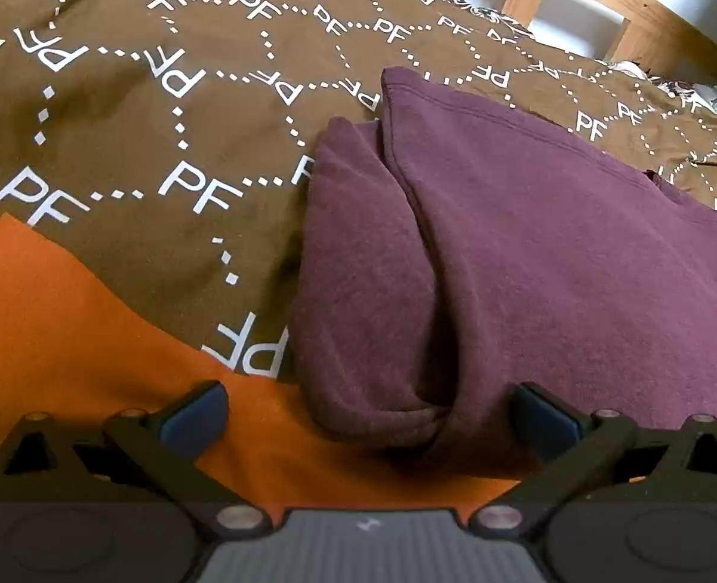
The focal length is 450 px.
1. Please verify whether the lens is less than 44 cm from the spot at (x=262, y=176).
yep
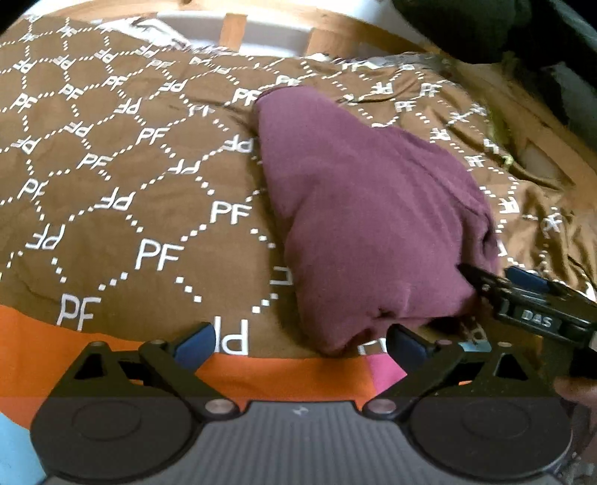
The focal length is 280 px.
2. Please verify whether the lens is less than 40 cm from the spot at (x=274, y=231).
yep
